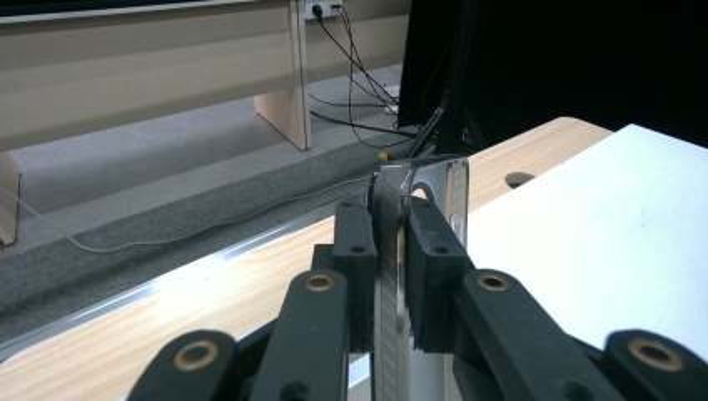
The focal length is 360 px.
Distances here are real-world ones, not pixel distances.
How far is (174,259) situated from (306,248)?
106.3cm

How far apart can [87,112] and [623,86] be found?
1682 millimetres

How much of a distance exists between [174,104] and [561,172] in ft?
4.47

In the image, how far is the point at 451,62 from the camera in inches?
55.04

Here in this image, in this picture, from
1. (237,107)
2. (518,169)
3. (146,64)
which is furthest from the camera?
(237,107)

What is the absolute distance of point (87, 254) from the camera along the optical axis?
1264mm

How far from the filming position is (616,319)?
0.28m

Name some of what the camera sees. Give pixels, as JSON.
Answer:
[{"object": "thin shiny phone", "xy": [433, 179]}]

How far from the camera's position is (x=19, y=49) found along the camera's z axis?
105.8 centimetres

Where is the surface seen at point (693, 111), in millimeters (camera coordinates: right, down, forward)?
(848, -224, 898)

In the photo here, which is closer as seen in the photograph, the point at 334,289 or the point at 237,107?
the point at 334,289

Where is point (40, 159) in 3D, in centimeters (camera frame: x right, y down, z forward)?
(-150.5, -19.9, 173.0)

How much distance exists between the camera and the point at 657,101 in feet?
3.12

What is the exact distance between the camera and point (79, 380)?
0.26 metres

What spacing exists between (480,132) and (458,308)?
151.5 cm

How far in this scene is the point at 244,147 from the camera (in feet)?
6.03

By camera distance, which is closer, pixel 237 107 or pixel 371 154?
pixel 371 154

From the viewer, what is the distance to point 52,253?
1.27 meters
